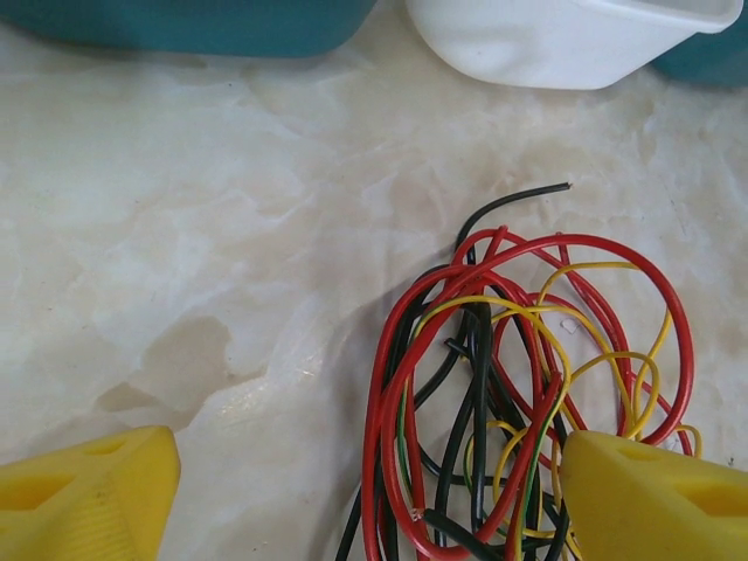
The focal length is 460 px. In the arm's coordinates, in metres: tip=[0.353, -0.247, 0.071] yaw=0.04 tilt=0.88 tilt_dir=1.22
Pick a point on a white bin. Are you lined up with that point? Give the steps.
White bin: pixel (539, 43)
Going straight down, the gripper lands at: (294, 450)
Gap right in the image ≈ 0.079 m
Gap up in the image ≈ 0.155 m
Image right, in the arm's axes = (cos(yaw), sin(yaw)) = (cos(0.04), sin(0.04)) = (0.999, 0.040)
Image up, in the arm's axes = (-sin(yaw), cos(yaw)) = (-0.040, 0.999)
Move = gap right · image right + gap up · image up = 0.079 · (0.999, 0.040) + 0.155 · (-0.040, 0.999) = (0.073, 0.158) m
Goal = tip + move = (0.353, -0.247) + (0.073, 0.158) = (0.426, -0.089) m
Distance to move = √(0.073² + 0.158²) = 0.174 m
Lined up (within 0.02 m)? 0.174 ≥ 0.02, so no
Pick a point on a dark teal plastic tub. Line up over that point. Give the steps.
Dark teal plastic tub: pixel (253, 28)
Going straight down, the gripper lands at: (294, 450)
Gap right in the image ≈ -0.030 m
Gap up in the image ≈ 0.127 m
Image right, in the arm's axes = (cos(yaw), sin(yaw)) = (cos(0.04), sin(0.04)) = (0.999, 0.040)
Image up, in the arm's axes = (-sin(yaw), cos(yaw)) = (-0.040, 0.999)
Move = gap right · image right + gap up · image up = -0.030 · (0.999, 0.040) + 0.127 · (-0.040, 0.999) = (-0.035, 0.126) m
Goal = tip + move = (0.353, -0.247) + (-0.035, 0.126) = (0.318, -0.121) m
Distance to move = √((-0.035)² + 0.126²) = 0.131 m
Lined up before moving (within 0.02 m)? 0.131 ≥ 0.02, so no
